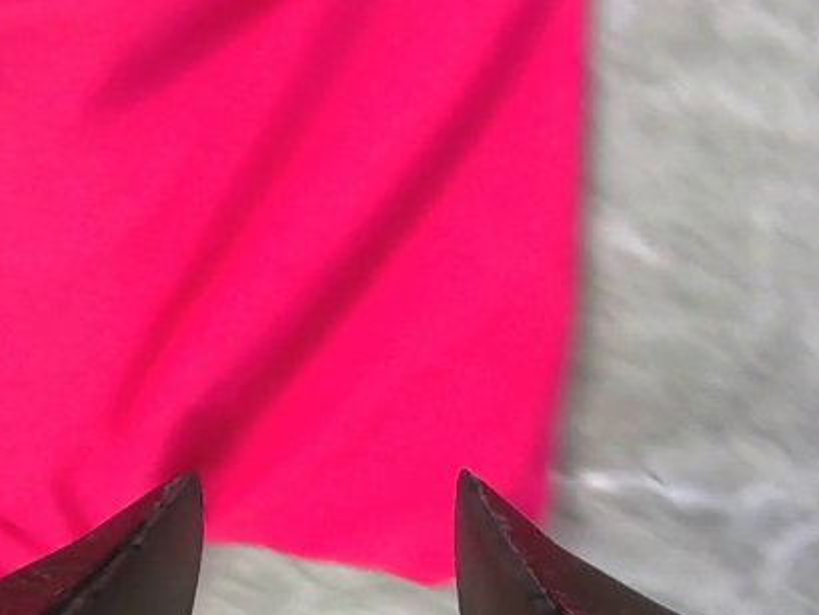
Measured along the approach axis, the fingertips are short of the cloth at pixel column 157, row 221 by 11.1 centimetres.
The lateral move that lines the hand up with the cloth at pixel column 157, row 221 is 5.4 centimetres left.
